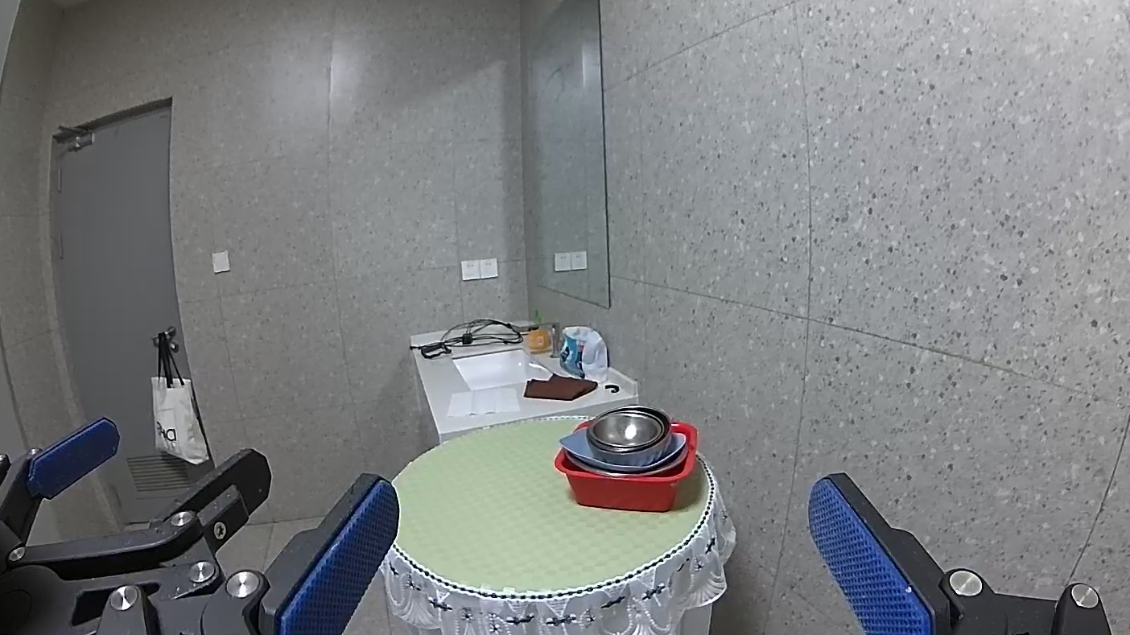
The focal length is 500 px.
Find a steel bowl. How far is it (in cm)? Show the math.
Pixel: (621, 430)
Opposite edges: (586, 433), (671, 425)
Apparent size = sqrt((671 - 586)**2 + (433 - 425)**2) = 85 px
Actual size ~ 14.0 cm
Distance = focal length * actual size / apparent size = 500 * 14.0 / 85 = 82.4 cm
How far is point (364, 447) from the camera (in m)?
2.221
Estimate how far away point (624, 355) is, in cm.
155.5
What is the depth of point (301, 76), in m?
1.763
